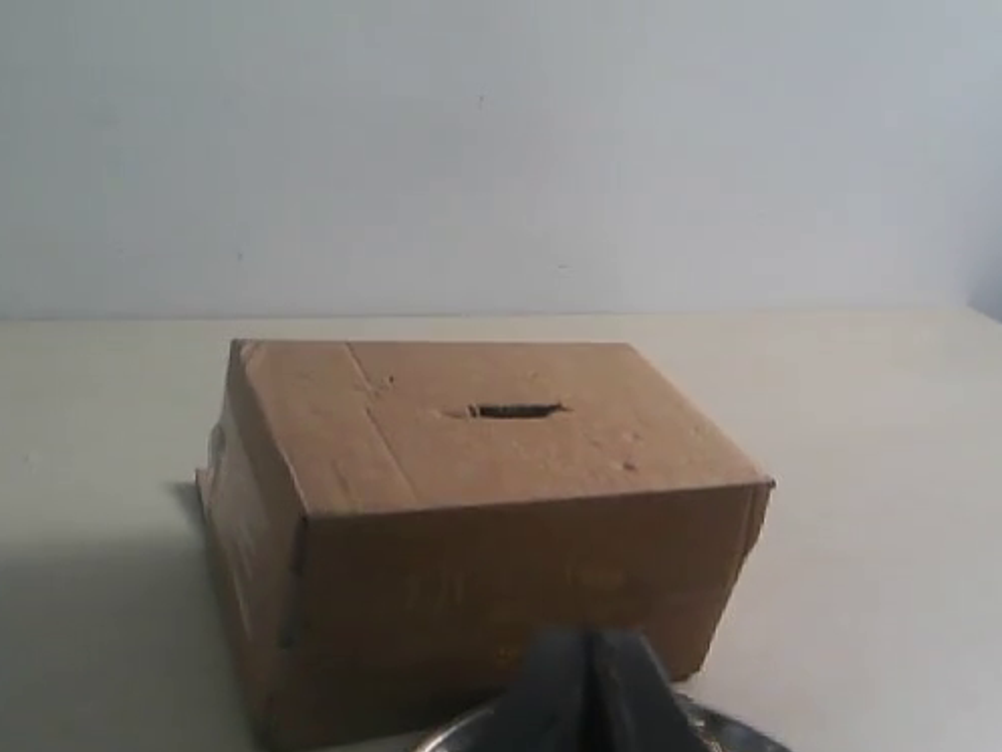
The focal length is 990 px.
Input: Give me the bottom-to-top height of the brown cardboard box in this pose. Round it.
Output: It's 4 in tall.
